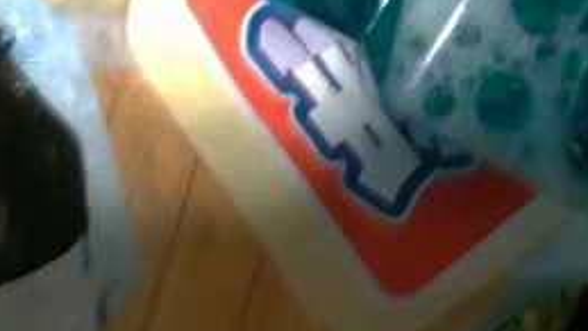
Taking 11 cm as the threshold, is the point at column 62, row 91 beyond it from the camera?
no
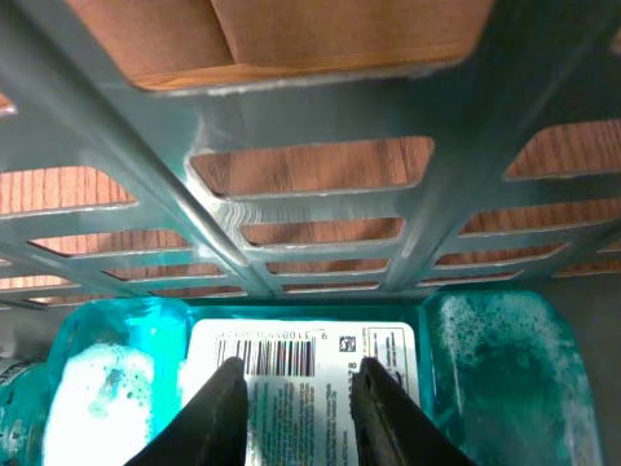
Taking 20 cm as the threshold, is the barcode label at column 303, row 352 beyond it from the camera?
no
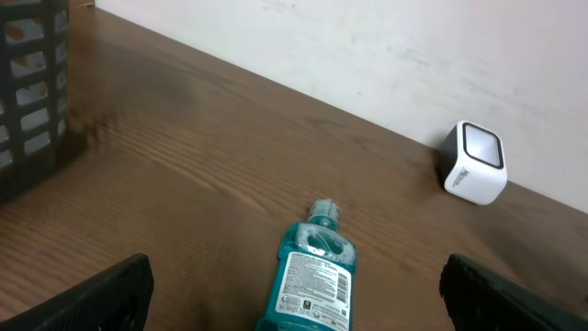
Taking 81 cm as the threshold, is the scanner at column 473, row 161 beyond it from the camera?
no
